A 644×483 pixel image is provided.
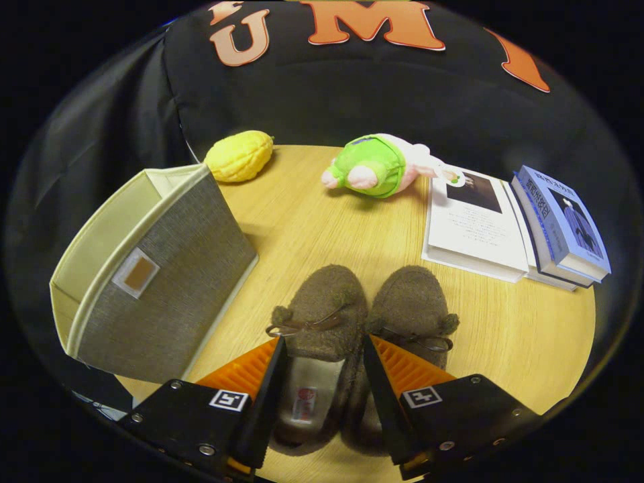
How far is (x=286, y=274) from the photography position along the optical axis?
27.5 cm

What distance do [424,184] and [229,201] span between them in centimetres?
39.8

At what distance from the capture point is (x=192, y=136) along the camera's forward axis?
776 mm

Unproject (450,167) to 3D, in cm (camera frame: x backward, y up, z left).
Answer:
(-24.0, 11.4, -16.9)

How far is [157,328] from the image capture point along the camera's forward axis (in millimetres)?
145

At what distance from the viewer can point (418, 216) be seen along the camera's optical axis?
1.051 feet

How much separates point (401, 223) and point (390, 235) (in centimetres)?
3.5

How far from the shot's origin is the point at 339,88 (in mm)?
443

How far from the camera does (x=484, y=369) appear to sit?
142mm

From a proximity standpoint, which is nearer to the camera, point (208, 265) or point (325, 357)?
point (325, 357)

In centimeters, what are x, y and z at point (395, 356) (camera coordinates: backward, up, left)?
(-10.2, -7.3, -4.1)

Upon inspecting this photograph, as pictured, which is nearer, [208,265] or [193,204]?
[193,204]

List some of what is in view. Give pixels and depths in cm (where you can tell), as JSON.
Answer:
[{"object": "table", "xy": [304, 221], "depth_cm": 35.0}, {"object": "storage box", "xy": [157, 281], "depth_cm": 14.4}, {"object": "plush toy", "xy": [382, 167], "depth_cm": 26.9}, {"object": "books", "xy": [522, 227]}]

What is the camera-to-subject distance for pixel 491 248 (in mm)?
220

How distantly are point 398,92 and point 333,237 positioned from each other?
0.45 m

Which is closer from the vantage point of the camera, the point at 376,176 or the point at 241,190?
the point at 376,176

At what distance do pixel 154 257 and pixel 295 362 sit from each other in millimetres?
141

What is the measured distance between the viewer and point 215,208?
0.20 metres
